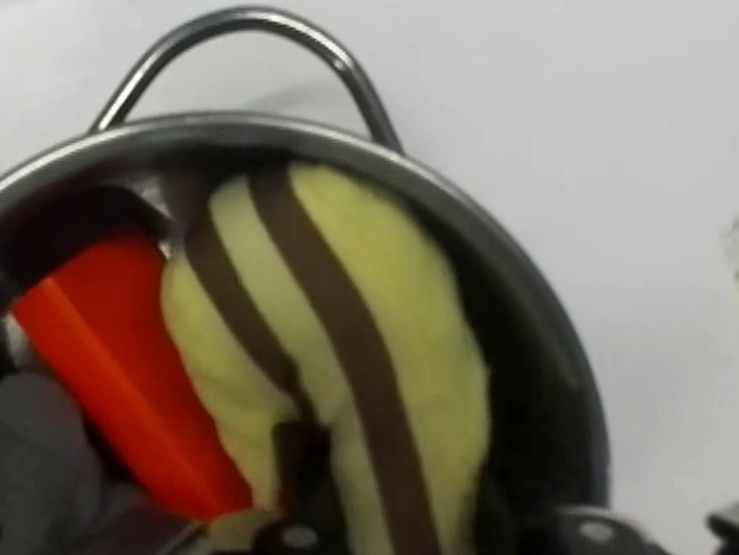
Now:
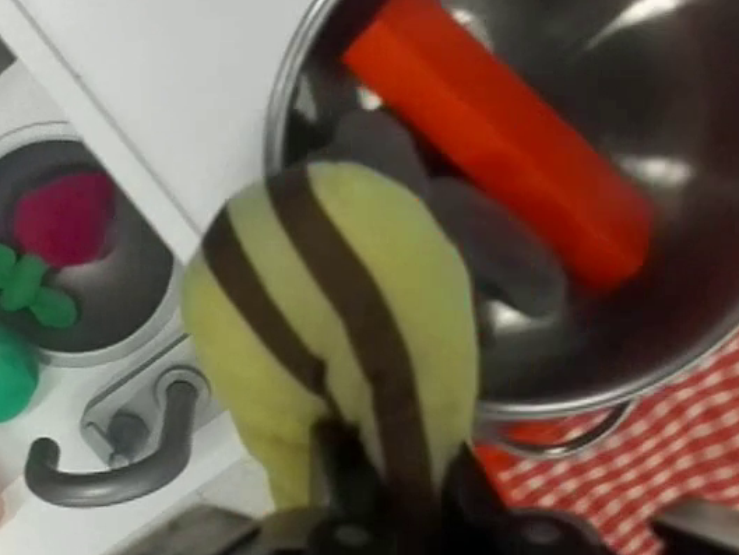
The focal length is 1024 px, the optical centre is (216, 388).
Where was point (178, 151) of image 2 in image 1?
out of view
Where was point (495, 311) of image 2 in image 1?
out of view
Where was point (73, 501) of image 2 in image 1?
out of view
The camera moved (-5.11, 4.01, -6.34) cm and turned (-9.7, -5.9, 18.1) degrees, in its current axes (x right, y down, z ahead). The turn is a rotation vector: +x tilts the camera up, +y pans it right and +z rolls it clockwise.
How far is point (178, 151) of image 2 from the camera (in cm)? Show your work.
In image 1: out of view, so can't triangulate
Estimated depth: about 28.2 cm
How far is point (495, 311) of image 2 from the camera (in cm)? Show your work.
In image 1: out of view, so can't triangulate
Estimated depth: about 25.7 cm
